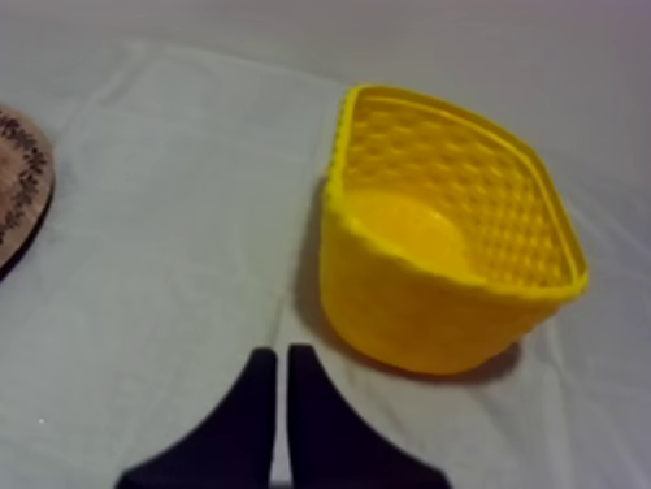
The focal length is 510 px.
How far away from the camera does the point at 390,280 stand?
0.270m

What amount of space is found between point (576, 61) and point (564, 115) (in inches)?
3.08

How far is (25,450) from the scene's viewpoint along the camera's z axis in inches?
8.60

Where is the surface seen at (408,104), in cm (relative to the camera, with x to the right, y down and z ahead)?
(7.1, -11.8, 41.2)

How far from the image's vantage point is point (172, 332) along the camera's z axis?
0.998ft

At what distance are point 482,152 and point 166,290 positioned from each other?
291 mm

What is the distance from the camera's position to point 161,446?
0.249 metres

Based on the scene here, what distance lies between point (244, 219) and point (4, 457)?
252mm

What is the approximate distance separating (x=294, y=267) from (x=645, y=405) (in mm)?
336

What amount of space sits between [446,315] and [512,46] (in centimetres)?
45.1

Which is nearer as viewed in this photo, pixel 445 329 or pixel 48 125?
pixel 445 329

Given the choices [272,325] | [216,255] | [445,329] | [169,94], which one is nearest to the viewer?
[445,329]

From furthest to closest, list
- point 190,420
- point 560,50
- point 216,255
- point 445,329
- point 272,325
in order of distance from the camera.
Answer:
point 560,50, point 216,255, point 272,325, point 445,329, point 190,420

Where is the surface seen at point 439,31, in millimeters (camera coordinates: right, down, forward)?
(144, -264, 578)

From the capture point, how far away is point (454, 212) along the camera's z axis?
0.463 m

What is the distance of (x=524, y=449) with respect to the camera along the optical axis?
12.20 inches

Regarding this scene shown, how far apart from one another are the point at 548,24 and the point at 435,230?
0.339 metres

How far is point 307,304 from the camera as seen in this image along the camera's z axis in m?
0.352

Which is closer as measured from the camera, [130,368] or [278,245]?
[130,368]

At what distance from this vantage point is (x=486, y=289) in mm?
260

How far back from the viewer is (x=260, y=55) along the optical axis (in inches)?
23.94

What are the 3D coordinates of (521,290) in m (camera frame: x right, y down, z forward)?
(0.108, 0.025, 0.263)
